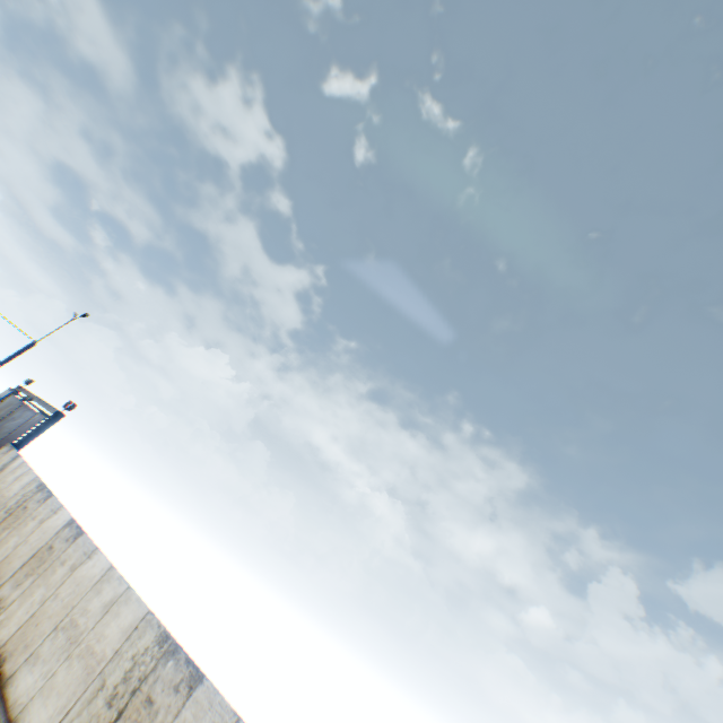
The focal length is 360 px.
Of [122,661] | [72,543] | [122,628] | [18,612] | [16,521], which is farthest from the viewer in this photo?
[16,521]

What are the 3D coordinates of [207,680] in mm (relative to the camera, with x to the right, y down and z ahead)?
(-3008, 6225, 7051)

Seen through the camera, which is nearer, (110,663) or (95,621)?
(110,663)

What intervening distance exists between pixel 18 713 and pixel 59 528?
18.1 ft

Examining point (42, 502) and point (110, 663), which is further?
point (42, 502)

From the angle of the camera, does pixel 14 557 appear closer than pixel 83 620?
No

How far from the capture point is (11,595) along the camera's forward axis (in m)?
10.6

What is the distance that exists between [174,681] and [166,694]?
0.21 m

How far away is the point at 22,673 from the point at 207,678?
17.5 feet

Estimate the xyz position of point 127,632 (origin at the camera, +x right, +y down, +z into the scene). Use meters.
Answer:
(-5.47, 6.31, 8.44)

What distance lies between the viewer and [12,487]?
15406 mm

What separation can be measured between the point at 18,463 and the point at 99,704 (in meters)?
14.4

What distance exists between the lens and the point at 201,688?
22.9 ft

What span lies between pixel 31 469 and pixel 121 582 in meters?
10.6

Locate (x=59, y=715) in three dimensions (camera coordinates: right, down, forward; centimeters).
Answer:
(-630, 739, 754)

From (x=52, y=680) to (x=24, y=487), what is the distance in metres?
10.1

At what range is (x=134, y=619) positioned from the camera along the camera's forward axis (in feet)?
28.2

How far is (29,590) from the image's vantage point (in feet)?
34.6

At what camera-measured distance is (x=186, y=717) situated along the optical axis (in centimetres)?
670

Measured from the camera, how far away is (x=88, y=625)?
8938 mm

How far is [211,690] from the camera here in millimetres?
6891

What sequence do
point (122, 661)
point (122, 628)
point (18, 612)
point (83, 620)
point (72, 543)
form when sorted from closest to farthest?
point (122, 661) < point (122, 628) < point (83, 620) < point (18, 612) < point (72, 543)

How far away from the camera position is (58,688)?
315 inches
